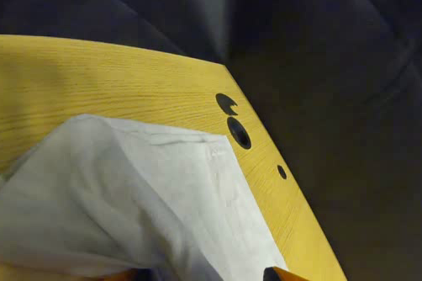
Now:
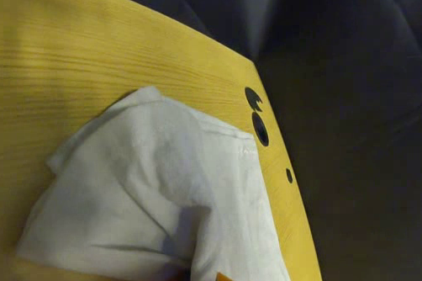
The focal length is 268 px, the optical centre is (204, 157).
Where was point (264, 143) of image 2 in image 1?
[245, 145]
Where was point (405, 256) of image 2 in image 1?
[420, 233]
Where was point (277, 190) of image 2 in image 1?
[268, 189]
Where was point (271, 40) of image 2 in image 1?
[236, 40]
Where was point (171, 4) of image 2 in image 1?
[129, 24]
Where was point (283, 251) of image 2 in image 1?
[288, 250]
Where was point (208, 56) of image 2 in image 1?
[166, 71]
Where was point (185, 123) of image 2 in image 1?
[141, 146]
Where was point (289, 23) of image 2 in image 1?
[249, 19]
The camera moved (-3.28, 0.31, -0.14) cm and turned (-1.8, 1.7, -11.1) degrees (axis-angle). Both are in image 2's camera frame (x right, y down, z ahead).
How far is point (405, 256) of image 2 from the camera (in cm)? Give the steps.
In image 1: (420, 233)
Lens distortion: too large to triangulate
Estimated depth ≈ 34.5 cm
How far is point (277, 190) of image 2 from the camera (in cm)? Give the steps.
In image 1: (268, 189)
Lens distortion: too large to triangulate
Estimated depth ≈ 37.8 cm
